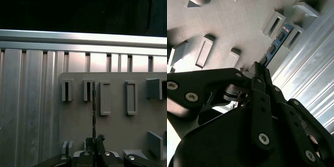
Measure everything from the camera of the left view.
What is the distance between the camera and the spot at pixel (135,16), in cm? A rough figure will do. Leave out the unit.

110

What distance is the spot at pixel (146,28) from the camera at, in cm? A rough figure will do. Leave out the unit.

110

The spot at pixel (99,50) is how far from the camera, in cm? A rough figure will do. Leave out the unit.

26

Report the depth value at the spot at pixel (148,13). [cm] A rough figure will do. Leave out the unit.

110

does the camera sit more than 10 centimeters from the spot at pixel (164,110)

yep

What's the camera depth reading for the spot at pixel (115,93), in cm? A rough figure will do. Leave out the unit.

25

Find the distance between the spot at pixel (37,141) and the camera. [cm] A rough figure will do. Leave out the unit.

25

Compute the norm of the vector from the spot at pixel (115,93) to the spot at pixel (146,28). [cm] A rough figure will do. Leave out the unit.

106

